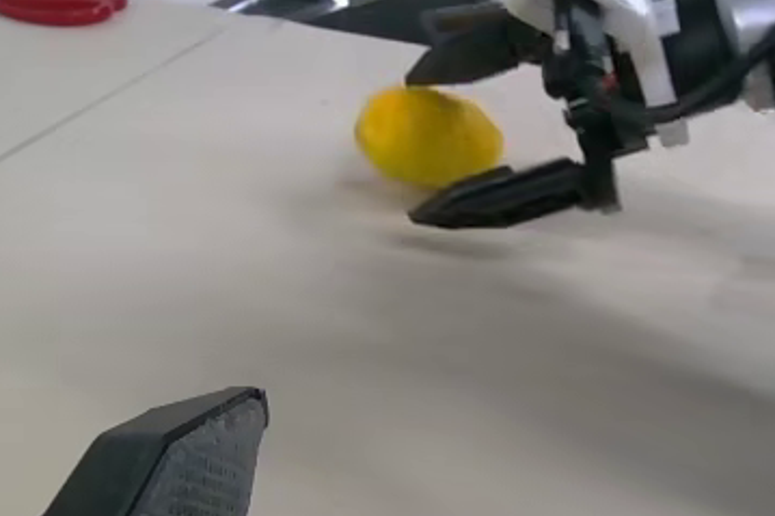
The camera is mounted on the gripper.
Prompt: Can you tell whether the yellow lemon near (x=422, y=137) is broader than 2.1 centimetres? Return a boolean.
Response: True

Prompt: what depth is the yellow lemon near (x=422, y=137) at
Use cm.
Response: 37.8 centimetres.

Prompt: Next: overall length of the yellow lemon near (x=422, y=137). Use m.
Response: 0.066 metres.

